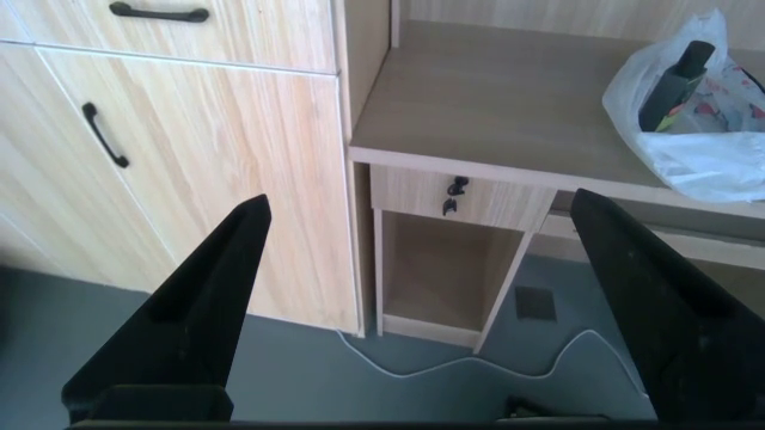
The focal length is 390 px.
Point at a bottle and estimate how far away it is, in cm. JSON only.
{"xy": [671, 94], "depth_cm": 55.7}
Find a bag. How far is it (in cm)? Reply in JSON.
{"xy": [705, 157], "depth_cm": 46.9}
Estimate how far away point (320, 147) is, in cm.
58.9
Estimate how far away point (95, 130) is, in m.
0.610
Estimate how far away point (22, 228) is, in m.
0.949
